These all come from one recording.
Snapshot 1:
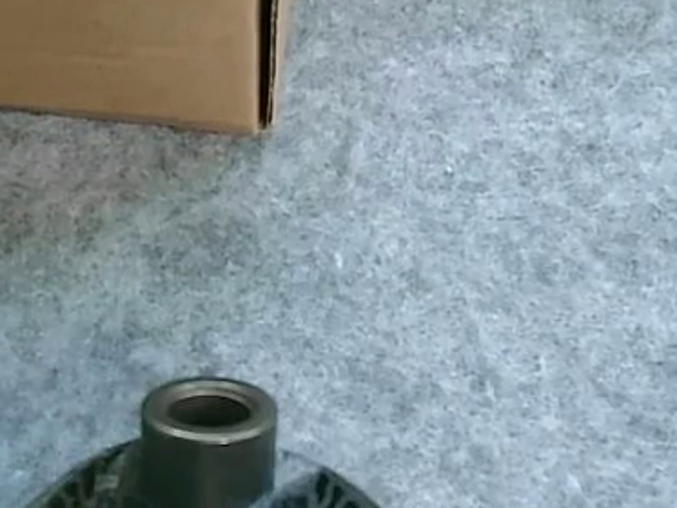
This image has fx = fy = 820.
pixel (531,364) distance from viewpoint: 16.4 centimetres.
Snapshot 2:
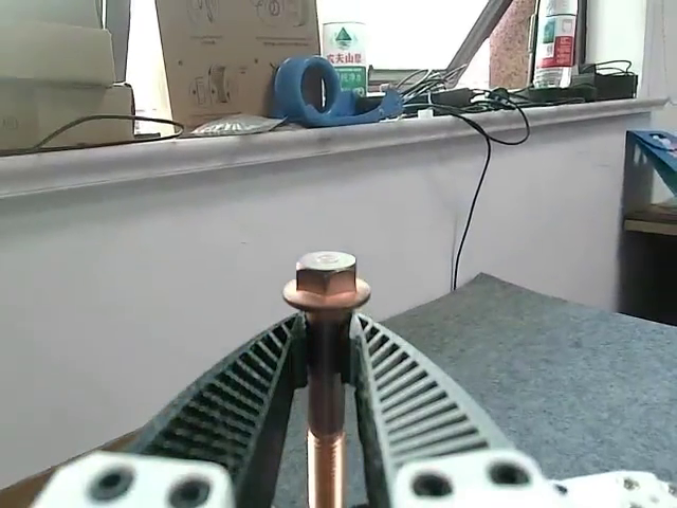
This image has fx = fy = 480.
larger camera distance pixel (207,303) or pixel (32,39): Pixel (207,303).
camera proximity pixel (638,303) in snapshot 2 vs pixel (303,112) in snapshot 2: Pixel (303,112) in snapshot 2.
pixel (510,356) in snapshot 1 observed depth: 16.4 centimetres.
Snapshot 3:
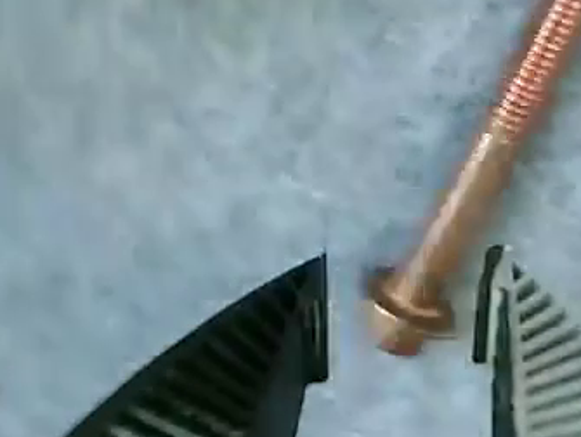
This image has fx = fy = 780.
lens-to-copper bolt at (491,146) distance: 13.5 centimetres.
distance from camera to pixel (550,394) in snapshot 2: 46.0 centimetres.
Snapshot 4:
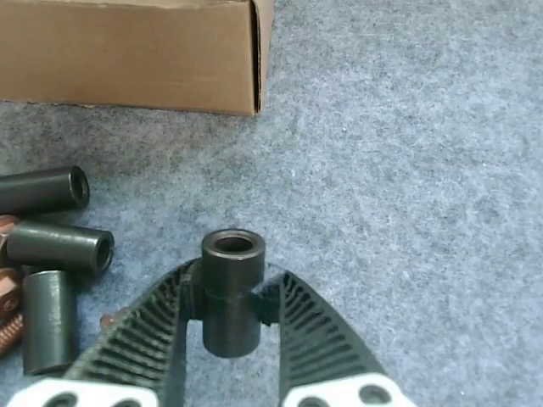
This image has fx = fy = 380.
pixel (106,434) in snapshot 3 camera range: 9.2 centimetres.
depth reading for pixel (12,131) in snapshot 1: 18.0 centimetres.
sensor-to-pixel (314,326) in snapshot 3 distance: 11.9 centimetres.
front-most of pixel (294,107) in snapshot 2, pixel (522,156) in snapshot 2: Pixel (294,107) in snapshot 2.
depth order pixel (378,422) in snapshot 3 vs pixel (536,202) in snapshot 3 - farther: Pixel (378,422) in snapshot 3.
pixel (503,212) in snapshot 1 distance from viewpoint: 17.9 centimetres.
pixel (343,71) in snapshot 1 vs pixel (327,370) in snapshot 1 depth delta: 3.3 centimetres.
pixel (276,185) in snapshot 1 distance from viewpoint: 17.8 centimetres.
